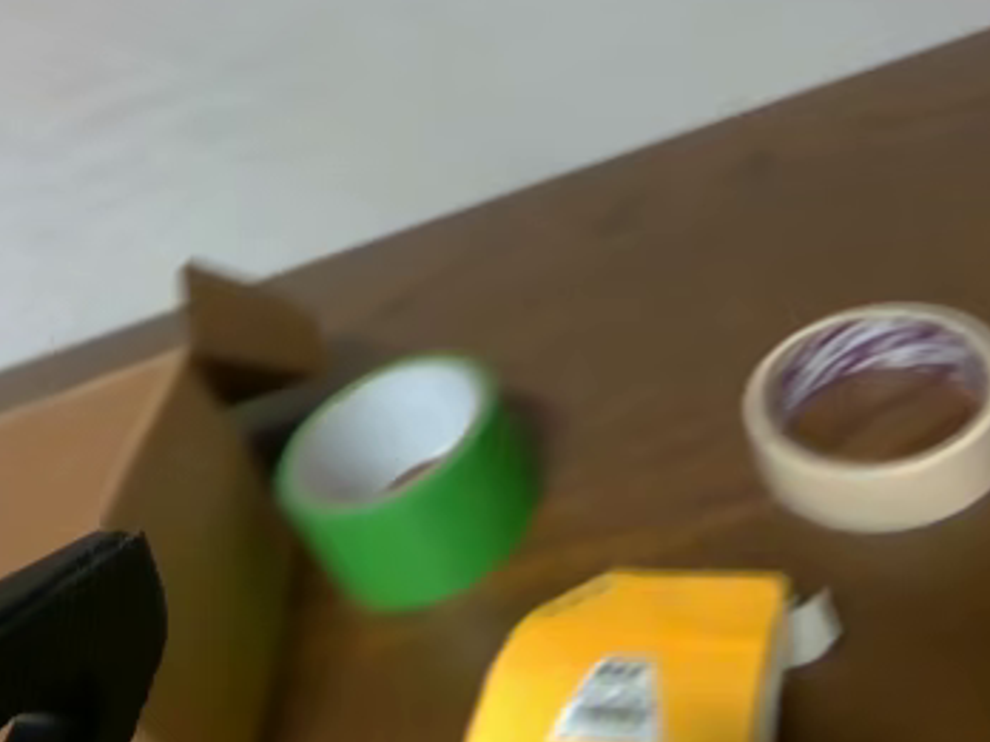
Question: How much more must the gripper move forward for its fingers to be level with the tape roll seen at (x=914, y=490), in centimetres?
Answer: 16.2 centimetres

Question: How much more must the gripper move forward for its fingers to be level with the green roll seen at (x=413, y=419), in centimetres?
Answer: 25.9 centimetres

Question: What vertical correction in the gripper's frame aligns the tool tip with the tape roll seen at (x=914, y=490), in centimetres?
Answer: down by 11.5 centimetres

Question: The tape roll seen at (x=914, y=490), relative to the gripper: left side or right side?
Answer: right

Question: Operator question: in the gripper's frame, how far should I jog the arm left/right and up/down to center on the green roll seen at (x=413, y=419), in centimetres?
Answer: left by 7.8 centimetres / down by 15.5 centimetres

